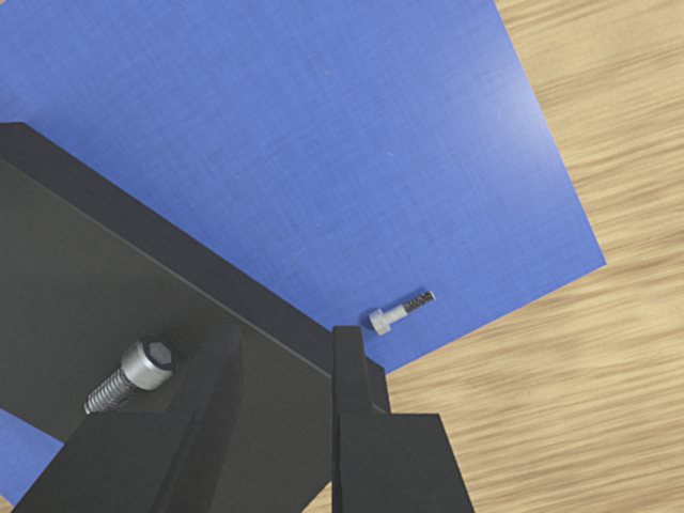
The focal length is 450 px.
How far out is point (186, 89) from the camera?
0.190m

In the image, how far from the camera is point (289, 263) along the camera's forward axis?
0.699ft

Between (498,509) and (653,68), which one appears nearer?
(653,68)

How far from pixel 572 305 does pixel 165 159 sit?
0.665ft

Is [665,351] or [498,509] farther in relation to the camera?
[498,509]

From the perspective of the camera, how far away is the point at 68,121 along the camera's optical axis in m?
0.194

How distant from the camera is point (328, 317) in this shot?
22.1cm

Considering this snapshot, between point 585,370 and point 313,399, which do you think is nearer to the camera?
point 313,399

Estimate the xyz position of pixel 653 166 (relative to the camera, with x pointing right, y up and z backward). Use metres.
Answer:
(0.138, 0.040, -0.199)

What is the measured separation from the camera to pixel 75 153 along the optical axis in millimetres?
198

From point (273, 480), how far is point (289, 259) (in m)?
0.100

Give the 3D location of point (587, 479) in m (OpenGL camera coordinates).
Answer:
(0.137, -0.124, -0.251)

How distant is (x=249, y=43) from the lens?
18.5 cm

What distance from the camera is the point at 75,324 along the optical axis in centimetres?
17.9

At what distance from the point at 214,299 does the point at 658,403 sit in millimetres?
232

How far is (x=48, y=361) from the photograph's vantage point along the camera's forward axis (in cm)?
18.4

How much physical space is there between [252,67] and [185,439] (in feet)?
0.517
